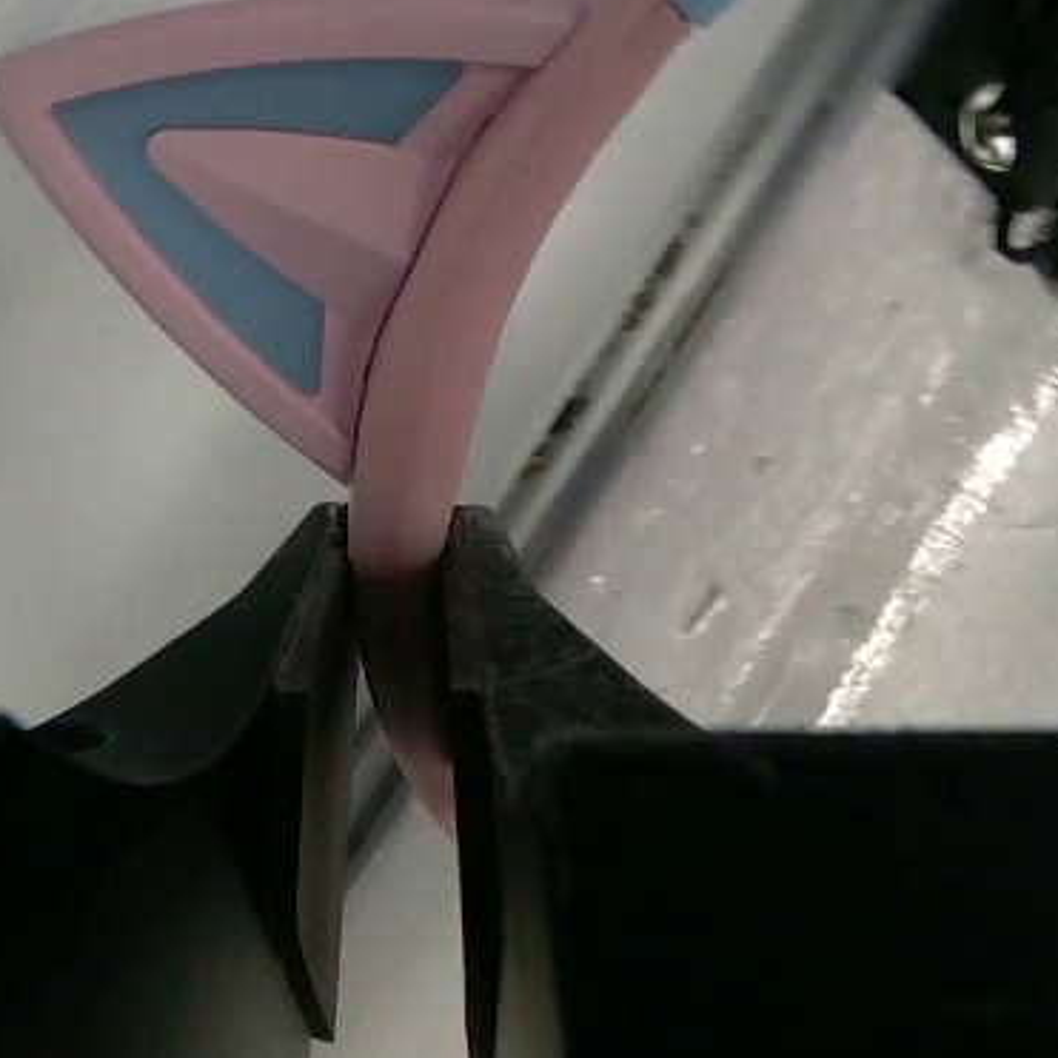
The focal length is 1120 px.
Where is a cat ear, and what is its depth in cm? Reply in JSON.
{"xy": [252, 158], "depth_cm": 11.8}
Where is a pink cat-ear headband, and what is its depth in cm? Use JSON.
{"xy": [320, 181], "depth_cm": 11.8}
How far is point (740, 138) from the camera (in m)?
0.34
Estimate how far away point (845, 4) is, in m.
0.35
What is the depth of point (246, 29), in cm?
11.5
